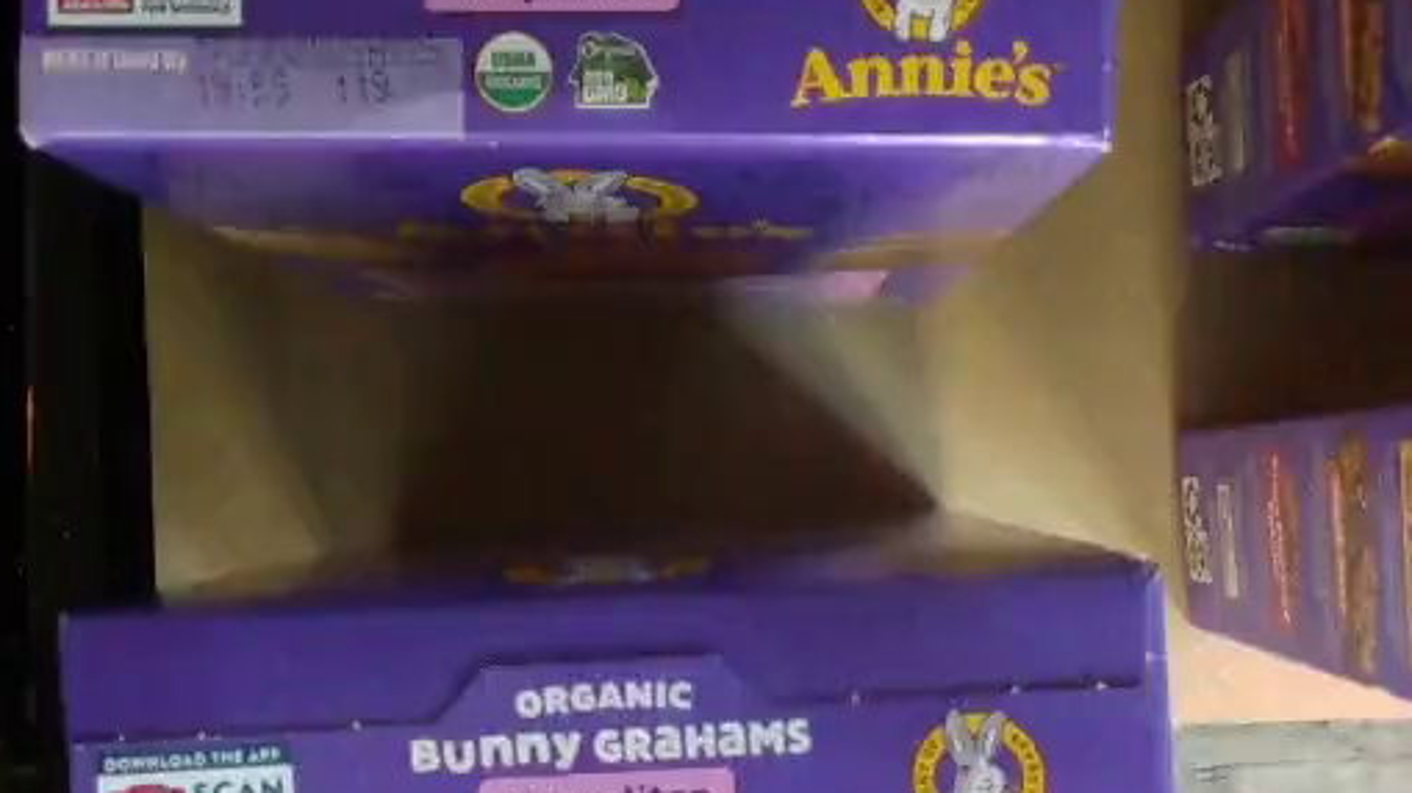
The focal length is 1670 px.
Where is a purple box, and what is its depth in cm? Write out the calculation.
Location: (436, 34)
Edge pixels: (27, 31), (1114, 44)
Apparent size = √((1114 - 27)² + (44 - 31)²) = 1087 px
True size ≈ 13.5 cm
Depth = focal length · true size / apparent size = 1670 · 13.5 / 1087 = 20.7 cm
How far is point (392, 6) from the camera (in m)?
0.208
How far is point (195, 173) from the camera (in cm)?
23.0
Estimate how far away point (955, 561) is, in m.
0.234
